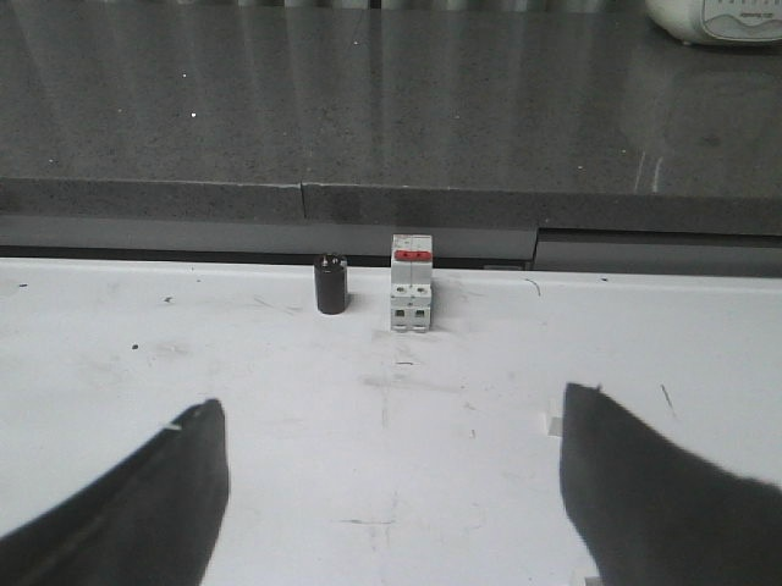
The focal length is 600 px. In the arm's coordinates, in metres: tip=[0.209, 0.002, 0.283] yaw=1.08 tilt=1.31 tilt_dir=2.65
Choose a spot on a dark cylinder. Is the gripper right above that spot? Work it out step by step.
Dark cylinder: at (330, 265)
Spot straight below the gripper: below the image
Error right in the image: about -0.057 m
Error up in the image: about 0.364 m
Image right, in the arm's axes = (cos(yaw), sin(yaw)) = (cos(1.08), sin(1.08)) = (0.471, 0.882)
Image up, in the arm's axes = (-sin(yaw), cos(yaw)) = (-0.882, 0.471)
Move = error right * image right + error up * image up = -0.057 * (0.471, 0.882) + 0.364 * (-0.882, 0.471) = (-0.348, 0.121) m
Goal = tip + move = (0.209, 0.002) + (-0.348, 0.121) = (-0.139, 0.123) m
Length of the move = sqrt((-0.348)^2 + 0.121^2) = 0.368 m
Lined up (within 0.02 m)? 0.368 >= 0.02, so no
